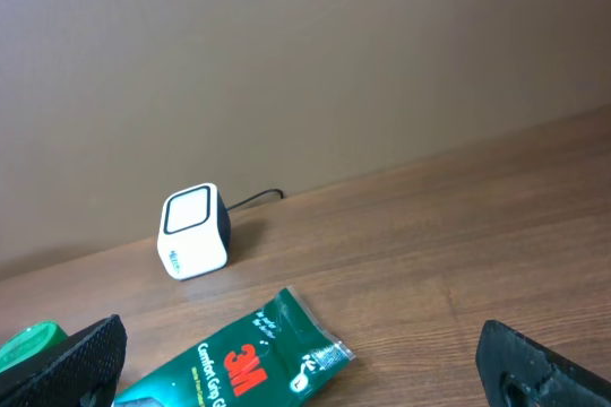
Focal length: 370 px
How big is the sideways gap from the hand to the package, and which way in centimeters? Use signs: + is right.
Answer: -3.2
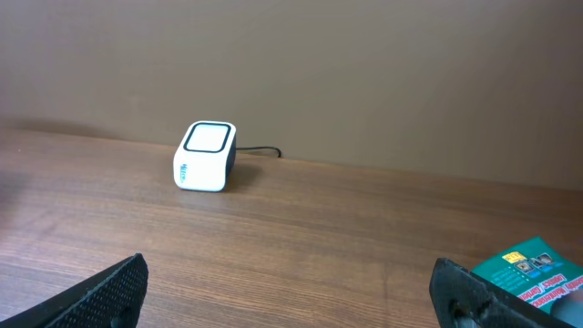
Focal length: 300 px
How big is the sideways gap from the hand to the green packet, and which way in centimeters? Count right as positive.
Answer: 25.1
